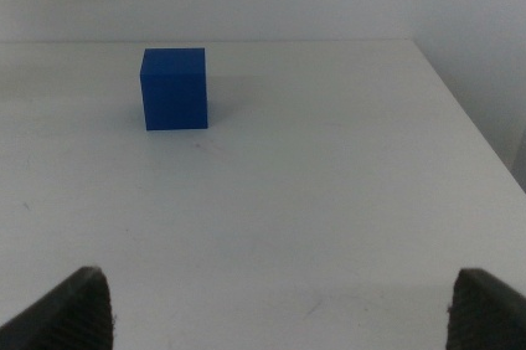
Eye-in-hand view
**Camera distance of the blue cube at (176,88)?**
45 cm

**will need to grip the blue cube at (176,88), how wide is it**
5 cm

